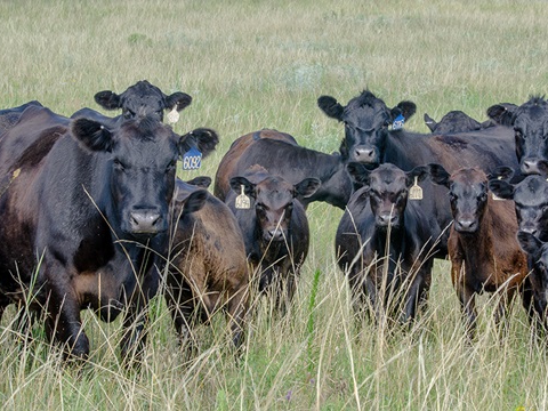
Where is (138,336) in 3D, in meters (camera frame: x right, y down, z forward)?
(-0.72, 0.70, 13.35)

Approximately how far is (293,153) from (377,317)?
23.8ft

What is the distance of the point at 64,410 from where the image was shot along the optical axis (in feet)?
36.6

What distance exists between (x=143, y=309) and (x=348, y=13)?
5206cm

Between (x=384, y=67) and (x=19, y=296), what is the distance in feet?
96.3

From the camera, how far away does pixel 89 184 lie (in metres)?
13.7

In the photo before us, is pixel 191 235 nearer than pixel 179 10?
Yes

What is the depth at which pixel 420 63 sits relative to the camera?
4439cm

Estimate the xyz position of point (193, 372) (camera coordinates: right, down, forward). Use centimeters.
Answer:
(-42, 88, 1308)

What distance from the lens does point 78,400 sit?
11.0 metres

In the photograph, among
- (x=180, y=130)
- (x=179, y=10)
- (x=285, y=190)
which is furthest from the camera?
(x=179, y=10)

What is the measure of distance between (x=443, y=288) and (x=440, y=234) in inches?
25.5

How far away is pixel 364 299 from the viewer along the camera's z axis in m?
17.6

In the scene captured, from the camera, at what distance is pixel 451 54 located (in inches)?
1876

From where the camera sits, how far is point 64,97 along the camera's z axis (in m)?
34.2

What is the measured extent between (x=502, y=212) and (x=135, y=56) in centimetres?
2577

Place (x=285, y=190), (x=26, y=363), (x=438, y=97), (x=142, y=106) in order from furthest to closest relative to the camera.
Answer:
(x=438, y=97), (x=142, y=106), (x=285, y=190), (x=26, y=363)

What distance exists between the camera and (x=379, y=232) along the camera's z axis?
60.1 feet

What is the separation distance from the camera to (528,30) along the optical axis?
57425 mm

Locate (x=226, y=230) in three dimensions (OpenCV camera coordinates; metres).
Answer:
(-0.30, 0.15, 15.74)

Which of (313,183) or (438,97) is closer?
(313,183)

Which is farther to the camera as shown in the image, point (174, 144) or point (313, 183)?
point (313, 183)

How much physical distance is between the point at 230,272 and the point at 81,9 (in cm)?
4410
